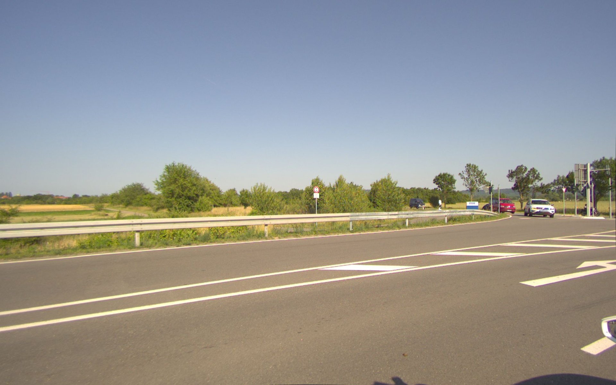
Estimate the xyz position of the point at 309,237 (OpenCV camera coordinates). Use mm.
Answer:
(-46, 1364, 10544)

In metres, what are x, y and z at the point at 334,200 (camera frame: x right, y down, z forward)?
(3.00, 0.68, 39.06)

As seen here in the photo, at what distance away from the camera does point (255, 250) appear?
8.18 m

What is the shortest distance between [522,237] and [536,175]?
6967 cm

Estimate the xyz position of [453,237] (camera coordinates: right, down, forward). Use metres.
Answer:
(5.10, 1.46, 11.25)

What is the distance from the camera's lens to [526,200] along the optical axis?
30.4m

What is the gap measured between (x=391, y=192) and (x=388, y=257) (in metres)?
36.8

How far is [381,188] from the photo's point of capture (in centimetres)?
4340

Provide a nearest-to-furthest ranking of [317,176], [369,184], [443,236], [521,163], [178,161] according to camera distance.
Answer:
[443,236]
[317,176]
[369,184]
[178,161]
[521,163]

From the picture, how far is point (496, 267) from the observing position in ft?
21.9

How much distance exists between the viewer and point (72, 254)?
734 centimetres

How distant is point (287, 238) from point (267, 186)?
30620 mm

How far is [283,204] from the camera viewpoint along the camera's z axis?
40.3 metres

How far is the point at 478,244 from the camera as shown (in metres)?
9.70

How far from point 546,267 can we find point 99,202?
259 feet

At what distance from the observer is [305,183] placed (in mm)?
35104

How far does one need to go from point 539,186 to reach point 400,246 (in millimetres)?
72501

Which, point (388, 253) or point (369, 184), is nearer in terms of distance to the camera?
point (388, 253)

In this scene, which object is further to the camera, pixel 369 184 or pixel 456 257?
pixel 369 184

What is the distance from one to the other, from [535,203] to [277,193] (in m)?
27.6

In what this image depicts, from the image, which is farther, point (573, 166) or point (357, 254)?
point (573, 166)

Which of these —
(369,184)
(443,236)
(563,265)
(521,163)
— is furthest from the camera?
(521,163)

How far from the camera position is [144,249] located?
817 cm
